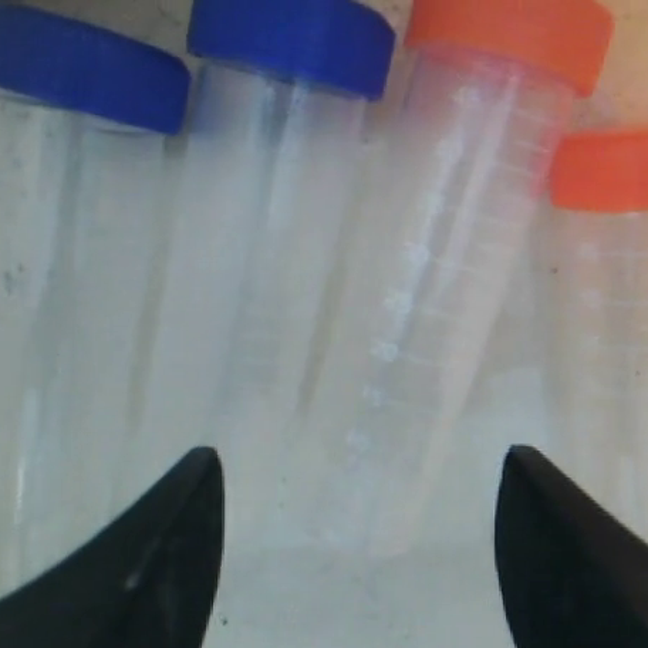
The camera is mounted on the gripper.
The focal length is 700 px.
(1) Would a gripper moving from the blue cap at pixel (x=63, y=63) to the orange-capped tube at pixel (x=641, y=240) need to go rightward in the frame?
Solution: Yes.
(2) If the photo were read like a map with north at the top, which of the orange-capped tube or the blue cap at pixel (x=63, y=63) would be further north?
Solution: The blue cap.
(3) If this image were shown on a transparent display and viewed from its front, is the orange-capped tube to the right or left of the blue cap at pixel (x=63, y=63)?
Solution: Right.
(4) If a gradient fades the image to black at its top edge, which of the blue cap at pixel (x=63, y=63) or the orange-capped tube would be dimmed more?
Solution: The blue cap.
